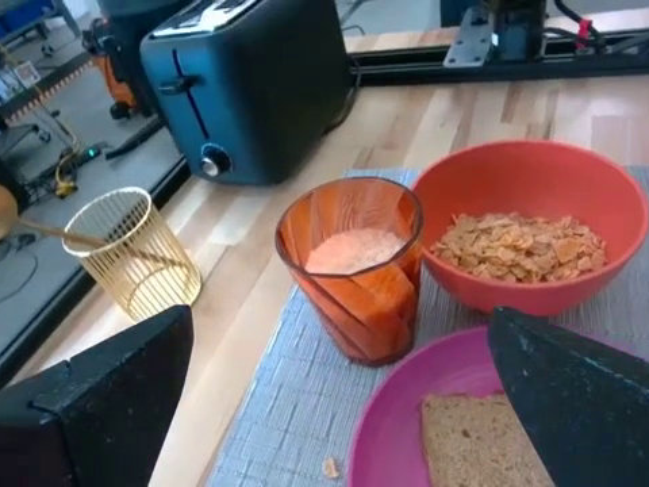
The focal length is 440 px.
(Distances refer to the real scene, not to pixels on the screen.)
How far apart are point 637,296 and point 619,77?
0.32 metres

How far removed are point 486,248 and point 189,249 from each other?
292 millimetres

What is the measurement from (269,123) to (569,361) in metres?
0.41

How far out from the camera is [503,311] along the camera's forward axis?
0.341ft

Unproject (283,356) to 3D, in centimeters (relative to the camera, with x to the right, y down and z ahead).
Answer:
(-3.3, 8.8, 34.0)

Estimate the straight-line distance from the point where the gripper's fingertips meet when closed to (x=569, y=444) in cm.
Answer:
5.2

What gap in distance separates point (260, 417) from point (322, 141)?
1.144 feet

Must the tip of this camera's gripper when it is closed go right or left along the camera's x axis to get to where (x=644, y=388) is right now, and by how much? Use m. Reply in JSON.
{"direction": "right", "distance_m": 0.043}

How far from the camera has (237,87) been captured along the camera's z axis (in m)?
0.41

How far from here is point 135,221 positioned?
381mm

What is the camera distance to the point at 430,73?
0.58 m

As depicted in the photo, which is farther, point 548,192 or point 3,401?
point 548,192

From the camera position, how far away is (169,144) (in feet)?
8.13

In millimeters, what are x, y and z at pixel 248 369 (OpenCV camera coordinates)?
(-60, 99, 338)

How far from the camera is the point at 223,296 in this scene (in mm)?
399

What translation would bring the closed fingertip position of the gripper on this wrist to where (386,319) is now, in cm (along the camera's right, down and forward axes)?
(3.3, 2.7, 16.2)

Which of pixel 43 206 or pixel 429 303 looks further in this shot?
pixel 43 206

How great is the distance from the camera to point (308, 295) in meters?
0.27

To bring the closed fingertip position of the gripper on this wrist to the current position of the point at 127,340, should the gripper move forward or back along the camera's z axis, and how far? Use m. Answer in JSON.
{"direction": "back", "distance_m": 0.028}

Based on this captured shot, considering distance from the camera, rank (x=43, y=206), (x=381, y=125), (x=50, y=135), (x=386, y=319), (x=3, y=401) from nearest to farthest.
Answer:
1. (x=3, y=401)
2. (x=386, y=319)
3. (x=381, y=125)
4. (x=43, y=206)
5. (x=50, y=135)

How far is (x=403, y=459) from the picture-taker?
0.858 feet

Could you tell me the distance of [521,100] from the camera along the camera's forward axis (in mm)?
516

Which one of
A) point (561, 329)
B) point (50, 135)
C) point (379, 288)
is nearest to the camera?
point (561, 329)

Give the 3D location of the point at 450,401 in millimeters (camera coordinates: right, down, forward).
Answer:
(78, 98, 275)

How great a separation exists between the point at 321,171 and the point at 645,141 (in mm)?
315

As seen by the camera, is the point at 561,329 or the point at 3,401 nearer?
the point at 3,401

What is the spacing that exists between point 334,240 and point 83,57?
411.7 cm
